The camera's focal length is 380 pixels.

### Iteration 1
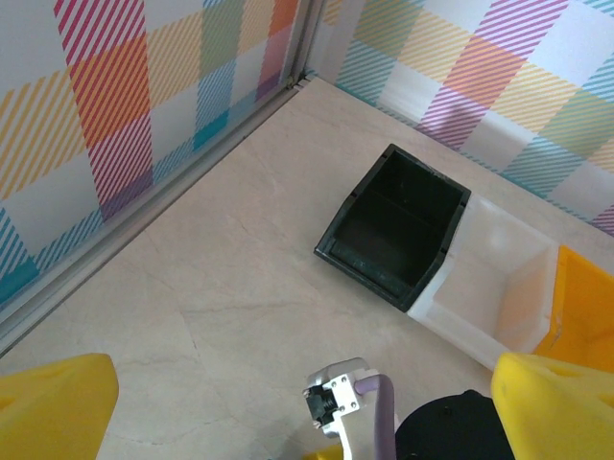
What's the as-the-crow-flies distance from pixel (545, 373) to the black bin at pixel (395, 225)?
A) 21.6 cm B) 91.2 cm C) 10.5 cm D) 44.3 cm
D)
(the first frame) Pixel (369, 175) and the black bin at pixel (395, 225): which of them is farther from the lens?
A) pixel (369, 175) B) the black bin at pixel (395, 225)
B)
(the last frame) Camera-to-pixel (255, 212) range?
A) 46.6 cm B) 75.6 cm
A)

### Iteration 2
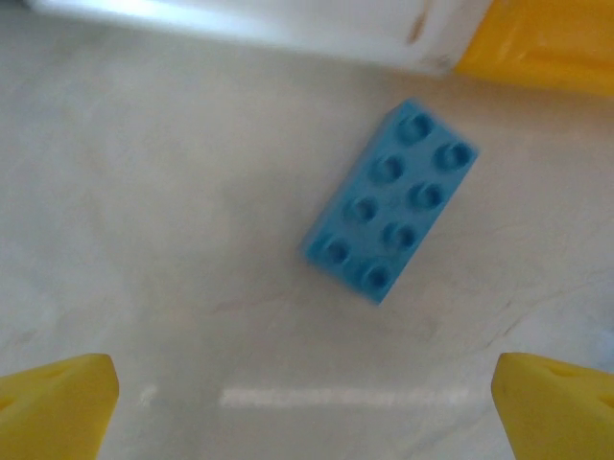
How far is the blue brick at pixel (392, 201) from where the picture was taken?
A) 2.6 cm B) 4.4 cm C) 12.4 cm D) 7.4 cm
C)

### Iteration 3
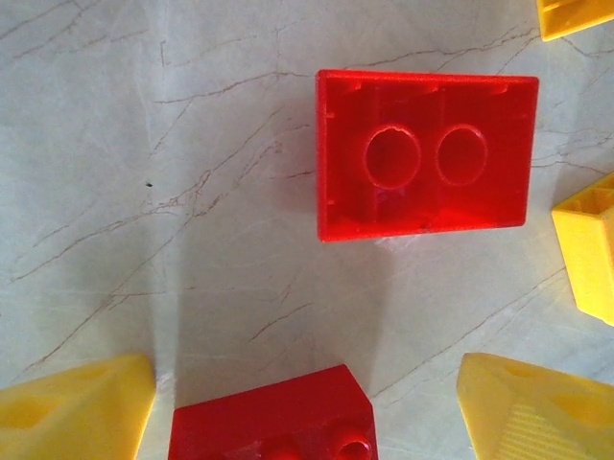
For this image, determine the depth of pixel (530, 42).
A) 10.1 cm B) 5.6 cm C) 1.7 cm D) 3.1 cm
A)
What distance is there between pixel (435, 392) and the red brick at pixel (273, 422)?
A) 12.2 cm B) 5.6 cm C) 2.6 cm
B)
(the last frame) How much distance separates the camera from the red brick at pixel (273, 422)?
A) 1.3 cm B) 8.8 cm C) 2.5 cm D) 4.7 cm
B)
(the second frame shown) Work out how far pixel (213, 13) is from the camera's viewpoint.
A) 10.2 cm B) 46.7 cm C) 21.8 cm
A)
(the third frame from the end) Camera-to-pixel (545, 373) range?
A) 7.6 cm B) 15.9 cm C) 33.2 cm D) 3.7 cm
A)
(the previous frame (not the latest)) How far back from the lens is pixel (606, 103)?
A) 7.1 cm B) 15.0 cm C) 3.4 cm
B)
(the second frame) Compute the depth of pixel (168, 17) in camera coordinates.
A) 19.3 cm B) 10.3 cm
B)
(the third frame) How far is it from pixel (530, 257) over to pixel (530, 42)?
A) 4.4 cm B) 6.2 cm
B)
